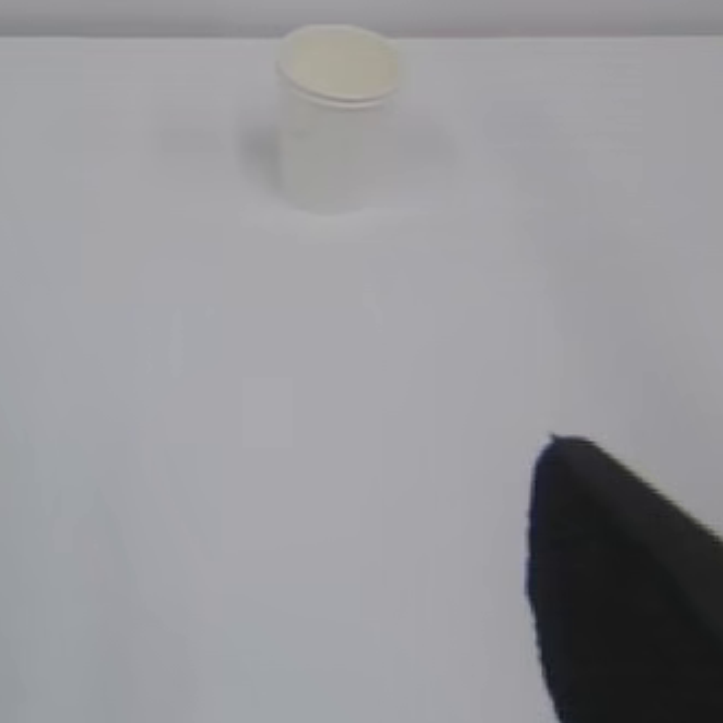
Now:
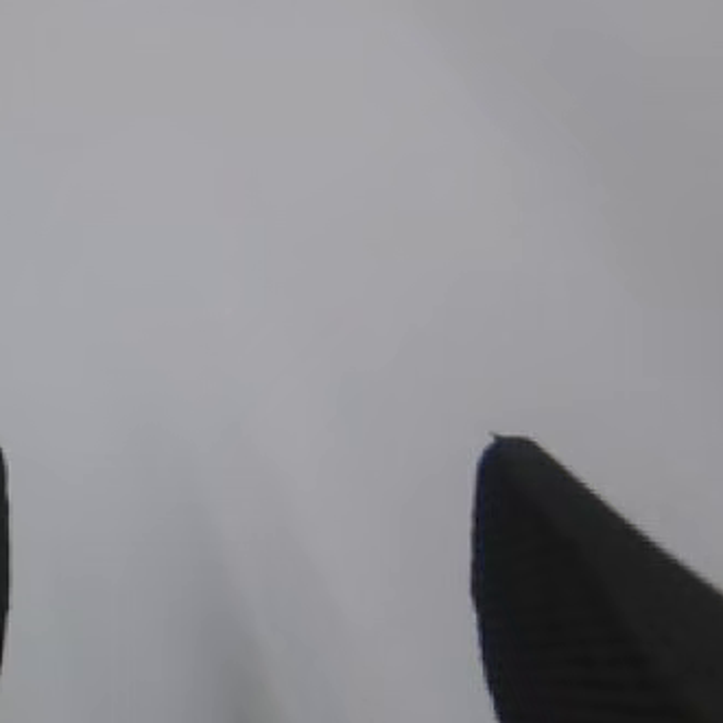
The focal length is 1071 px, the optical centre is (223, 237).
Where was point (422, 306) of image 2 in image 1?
[504, 442]
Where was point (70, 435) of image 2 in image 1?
[322, 470]
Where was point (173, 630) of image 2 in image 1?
[358, 557]
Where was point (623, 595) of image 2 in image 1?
on the gripper
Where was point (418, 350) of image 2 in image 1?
[496, 463]
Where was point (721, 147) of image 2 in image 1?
[703, 385]
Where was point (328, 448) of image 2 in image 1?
[441, 499]
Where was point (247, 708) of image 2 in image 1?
[385, 593]
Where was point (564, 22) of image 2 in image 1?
[631, 296]
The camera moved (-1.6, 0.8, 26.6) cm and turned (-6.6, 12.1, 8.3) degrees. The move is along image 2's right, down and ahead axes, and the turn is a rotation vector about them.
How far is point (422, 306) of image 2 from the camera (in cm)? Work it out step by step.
Same point in image 1: (504, 442)
Lens distortion: small
With the camera's turn undone = (504, 442) rotated by (6.6, -12.1, -8.3) degrees = (287, 287)
Disparity in x = 287 - 422 = -135 px
Pixels from centre = 287 - 223 = 64 px
Depth = (focal length * move right - pixels from centre * move ahead) / disparity = (1071 * (-1.6) - 64 * 26.6) / (-135) = (-1713.6 - 1702.4) / (-135) = -3416 / (-135) = 25.3 cm
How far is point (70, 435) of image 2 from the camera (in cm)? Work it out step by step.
Same point in image 1: (322, 470)
Lens distortion: small
With the camera's turn undone = (322, 470) rotated by (6.6, -12.1, -8.3) degrees = (119, 343)
Disparity in y = 343 - 435 = -92 px
Pixels from centre = 343 - 237 = 106 px
Depth = (focal length * move down - pixels from centre * move ahead) / disparity = (1071 * 0.8 - 106 * 26.6) / (-92) = (856.8 - 2819.6) / (-92) = -1962.8 / (-92) = 21.3 cm
